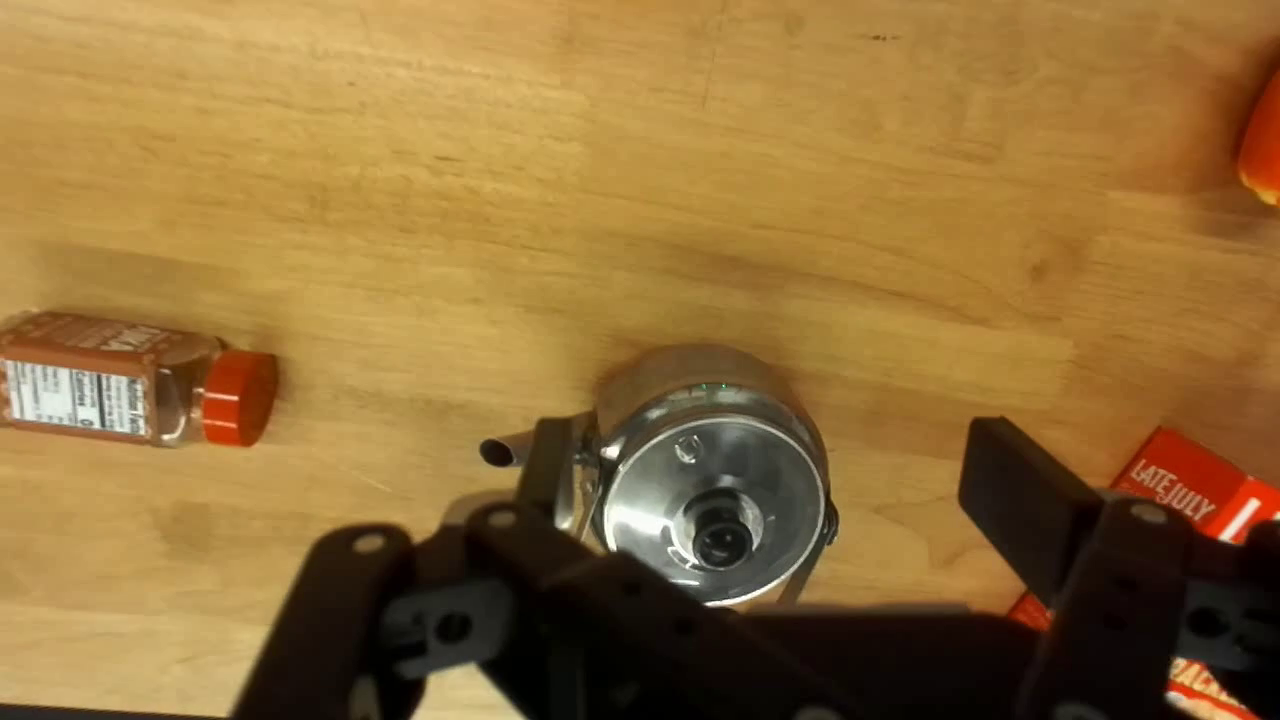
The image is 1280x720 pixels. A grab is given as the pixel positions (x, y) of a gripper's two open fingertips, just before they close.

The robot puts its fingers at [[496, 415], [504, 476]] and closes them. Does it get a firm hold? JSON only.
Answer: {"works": true}

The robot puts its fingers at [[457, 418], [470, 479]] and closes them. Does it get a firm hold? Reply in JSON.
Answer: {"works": false, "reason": "misses"}

